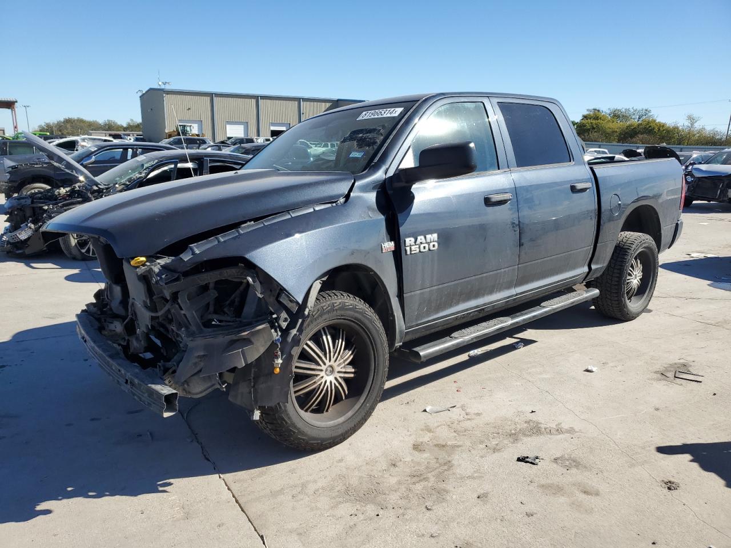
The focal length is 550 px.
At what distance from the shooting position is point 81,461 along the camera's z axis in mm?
3107

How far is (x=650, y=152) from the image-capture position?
6312 mm

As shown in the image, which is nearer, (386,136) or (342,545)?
(342,545)

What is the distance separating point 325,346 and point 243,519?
0.97 m

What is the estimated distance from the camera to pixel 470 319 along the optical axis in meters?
4.06

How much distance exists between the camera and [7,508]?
2.68m

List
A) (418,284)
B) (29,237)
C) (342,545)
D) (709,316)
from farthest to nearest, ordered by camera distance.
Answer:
1. (29,237)
2. (709,316)
3. (418,284)
4. (342,545)

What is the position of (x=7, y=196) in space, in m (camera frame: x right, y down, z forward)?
(-8.05, -1.75, 12.45)

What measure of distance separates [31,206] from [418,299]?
7485mm

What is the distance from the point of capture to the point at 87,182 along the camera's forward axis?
6.93m

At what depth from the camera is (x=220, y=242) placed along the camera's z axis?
8.76 ft

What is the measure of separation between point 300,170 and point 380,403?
1.71m

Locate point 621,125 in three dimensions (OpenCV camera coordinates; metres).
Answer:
(23.73, -13.82, 51.38)

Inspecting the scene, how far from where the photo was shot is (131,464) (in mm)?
3094

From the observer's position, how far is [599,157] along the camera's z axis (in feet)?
19.2

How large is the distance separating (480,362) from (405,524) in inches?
86.3

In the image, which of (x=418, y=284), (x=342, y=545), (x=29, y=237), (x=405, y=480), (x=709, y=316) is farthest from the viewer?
(x=29, y=237)

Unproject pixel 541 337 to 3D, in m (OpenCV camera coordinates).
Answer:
(1.66, 0.60, 5.22)

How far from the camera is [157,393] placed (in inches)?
101

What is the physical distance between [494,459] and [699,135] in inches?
2106

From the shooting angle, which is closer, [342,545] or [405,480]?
[342,545]

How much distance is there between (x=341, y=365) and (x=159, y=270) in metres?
1.18

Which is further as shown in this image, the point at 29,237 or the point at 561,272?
the point at 29,237
